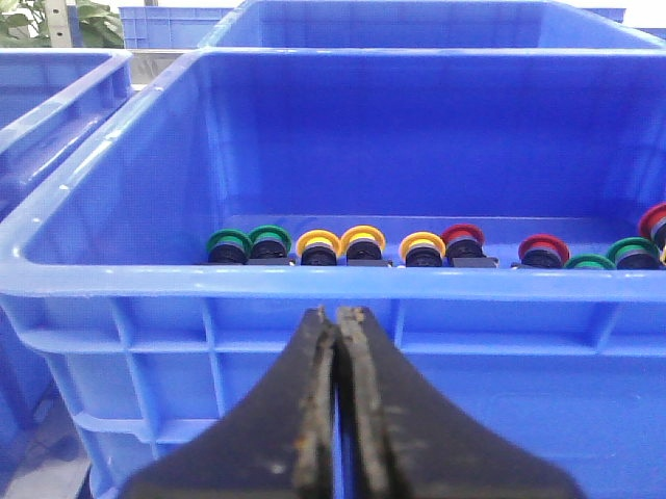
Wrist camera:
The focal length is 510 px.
what depth is pixel (452, 18) at
Round it. 68 cm
what depth is pixel (568, 64) at
Round it. 42 cm
what depth is pixel (159, 232) at
Round it. 32 cm
what depth is pixel (414, 199) at
Round it. 49 cm
